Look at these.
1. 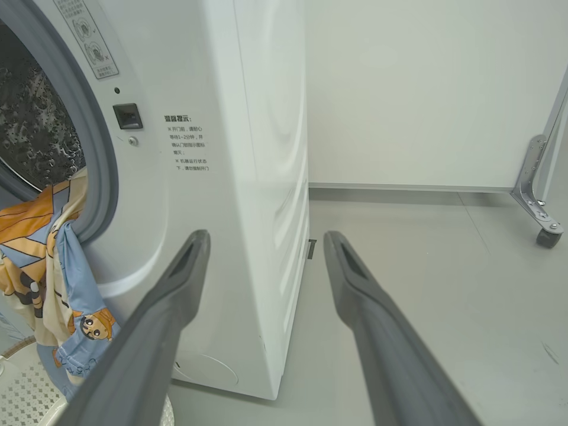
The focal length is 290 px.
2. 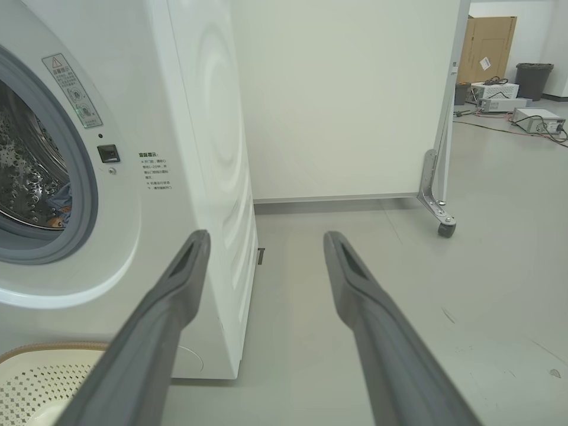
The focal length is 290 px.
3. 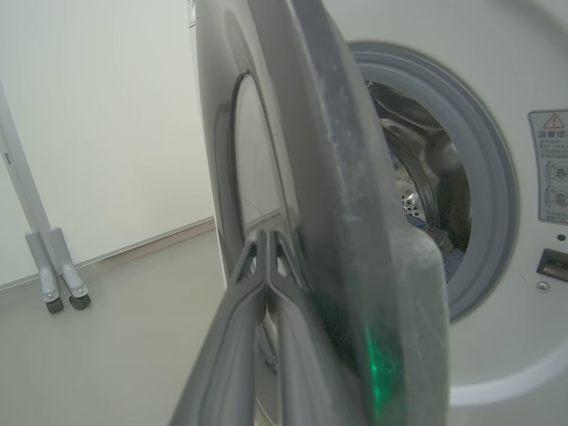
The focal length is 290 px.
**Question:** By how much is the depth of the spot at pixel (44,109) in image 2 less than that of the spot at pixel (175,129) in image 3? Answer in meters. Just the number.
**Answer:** 0.75

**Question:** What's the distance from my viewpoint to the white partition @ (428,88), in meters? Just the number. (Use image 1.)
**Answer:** 0.72

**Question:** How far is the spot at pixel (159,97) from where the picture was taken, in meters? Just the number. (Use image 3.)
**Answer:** 0.98

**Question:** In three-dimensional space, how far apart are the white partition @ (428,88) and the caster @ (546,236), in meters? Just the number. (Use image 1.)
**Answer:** 0.46

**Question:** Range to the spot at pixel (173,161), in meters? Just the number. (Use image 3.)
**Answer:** 1.06

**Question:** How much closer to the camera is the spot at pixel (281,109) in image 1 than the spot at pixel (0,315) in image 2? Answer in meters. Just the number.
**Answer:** 0.07

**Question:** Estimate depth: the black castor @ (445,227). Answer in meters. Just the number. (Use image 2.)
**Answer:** 0.93

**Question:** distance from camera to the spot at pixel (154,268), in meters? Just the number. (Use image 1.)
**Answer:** 0.31

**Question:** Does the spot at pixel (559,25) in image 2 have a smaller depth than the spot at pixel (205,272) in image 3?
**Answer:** Nope

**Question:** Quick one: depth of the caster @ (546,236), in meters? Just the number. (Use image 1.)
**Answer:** 0.74

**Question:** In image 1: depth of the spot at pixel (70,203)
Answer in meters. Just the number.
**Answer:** 0.34

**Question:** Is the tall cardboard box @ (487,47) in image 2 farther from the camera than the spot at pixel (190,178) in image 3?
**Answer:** Yep

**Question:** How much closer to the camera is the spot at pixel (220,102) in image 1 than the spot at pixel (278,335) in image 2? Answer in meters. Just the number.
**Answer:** 0.44

